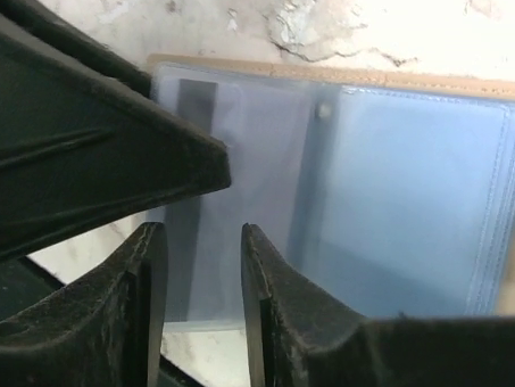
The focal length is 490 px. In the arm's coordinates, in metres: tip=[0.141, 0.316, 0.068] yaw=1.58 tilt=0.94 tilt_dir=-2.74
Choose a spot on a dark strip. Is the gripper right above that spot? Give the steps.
Dark strip: pixel (196, 101)
Where the gripper would land: (236, 225)
Error right in the image ≈ -0.006 m
Error up in the image ≈ 0.040 m
Image right, in the arm's axes = (cos(yaw), sin(yaw)) = (cos(1.58), sin(1.58)) = (-0.009, 1.000)
Image up, in the arm's axes = (-sin(yaw), cos(yaw)) = (-1.000, -0.009)
Move = error right * image right + error up * image up = -0.006 * (-0.009, 1.000) + 0.040 * (-1.000, -0.009) = (-0.040, -0.006) m
New position = tip + move = (0.141, 0.316) + (-0.040, -0.006) = (0.101, 0.310) m
Distance to move = sqrt((-0.040)^2 + (-0.006)^2) = 0.040 m
Lined up (within 0.02 m)? 0.040 >= 0.02, so no
